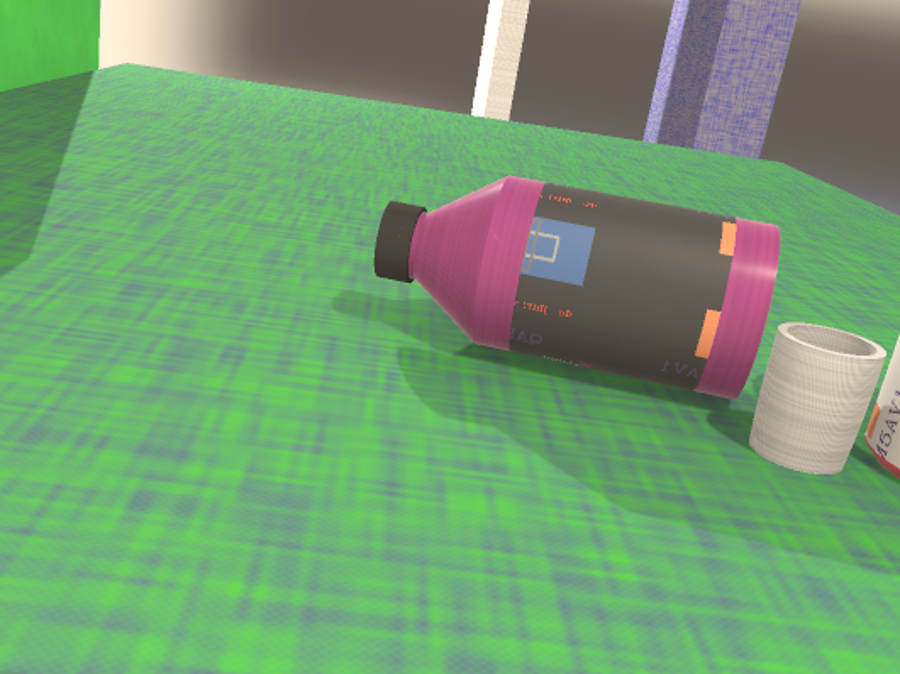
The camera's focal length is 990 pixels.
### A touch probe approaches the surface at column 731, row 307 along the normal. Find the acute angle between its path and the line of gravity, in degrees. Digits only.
76

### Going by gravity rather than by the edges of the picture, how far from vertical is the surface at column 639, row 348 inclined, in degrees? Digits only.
24

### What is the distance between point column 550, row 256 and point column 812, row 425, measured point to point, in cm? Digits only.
10.2

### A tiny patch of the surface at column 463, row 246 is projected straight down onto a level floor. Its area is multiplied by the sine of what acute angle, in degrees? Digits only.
16

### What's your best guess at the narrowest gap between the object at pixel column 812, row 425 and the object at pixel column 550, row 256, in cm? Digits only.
0.7

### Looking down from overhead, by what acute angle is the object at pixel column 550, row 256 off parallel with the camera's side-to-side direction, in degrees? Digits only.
12

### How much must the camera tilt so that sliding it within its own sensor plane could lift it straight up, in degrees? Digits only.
18

